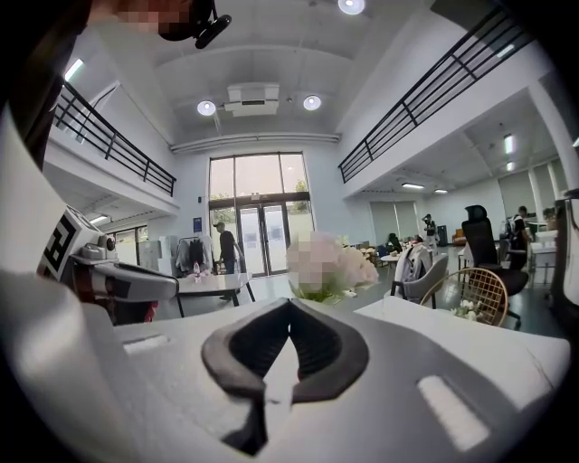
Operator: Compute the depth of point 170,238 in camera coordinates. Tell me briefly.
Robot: About 333 cm from the camera.
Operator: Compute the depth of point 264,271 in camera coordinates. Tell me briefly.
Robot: About 428 cm from the camera.
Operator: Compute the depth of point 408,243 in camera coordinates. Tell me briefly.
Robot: About 471 cm from the camera.
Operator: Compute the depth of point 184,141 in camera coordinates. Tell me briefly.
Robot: About 365 cm from the camera.
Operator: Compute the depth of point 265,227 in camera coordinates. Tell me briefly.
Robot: About 440 cm from the camera.
